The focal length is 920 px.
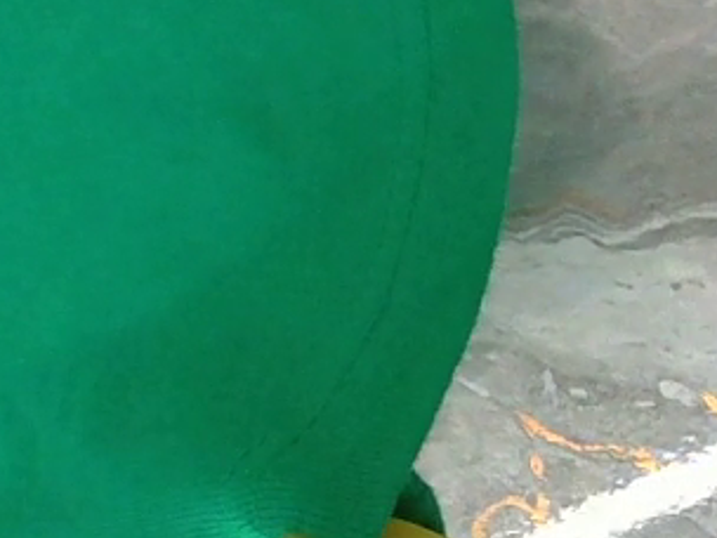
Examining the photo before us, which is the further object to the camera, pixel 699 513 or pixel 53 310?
pixel 53 310

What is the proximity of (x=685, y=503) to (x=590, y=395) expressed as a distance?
0.023 m

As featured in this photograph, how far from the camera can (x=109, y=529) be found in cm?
19.0

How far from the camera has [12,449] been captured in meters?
0.199

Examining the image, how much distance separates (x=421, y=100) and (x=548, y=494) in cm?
7.1

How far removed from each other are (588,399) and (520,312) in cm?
1.8

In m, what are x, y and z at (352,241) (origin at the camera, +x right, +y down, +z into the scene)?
(-0.001, -0.005, 0.153)

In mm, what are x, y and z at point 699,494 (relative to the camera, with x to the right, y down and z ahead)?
(54, 36, 148)

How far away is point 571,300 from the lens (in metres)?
0.147

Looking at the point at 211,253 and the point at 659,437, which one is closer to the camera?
the point at 659,437

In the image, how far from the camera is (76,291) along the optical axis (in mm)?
182

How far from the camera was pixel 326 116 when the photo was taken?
15.2 centimetres

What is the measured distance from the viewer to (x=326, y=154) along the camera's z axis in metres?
0.154

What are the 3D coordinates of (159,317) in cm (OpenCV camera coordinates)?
(-3.8, 0.9, 17.6)

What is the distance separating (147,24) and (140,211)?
35mm

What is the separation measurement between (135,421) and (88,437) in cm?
1.4

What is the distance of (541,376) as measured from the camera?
154 millimetres

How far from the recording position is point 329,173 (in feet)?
0.506

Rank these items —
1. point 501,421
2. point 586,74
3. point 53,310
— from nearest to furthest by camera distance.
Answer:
1. point 586,74
2. point 501,421
3. point 53,310

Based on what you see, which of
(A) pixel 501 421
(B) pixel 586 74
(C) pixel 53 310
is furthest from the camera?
(C) pixel 53 310

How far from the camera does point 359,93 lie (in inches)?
5.86

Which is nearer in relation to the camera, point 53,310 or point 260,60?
point 260,60

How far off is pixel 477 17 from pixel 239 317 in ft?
0.222
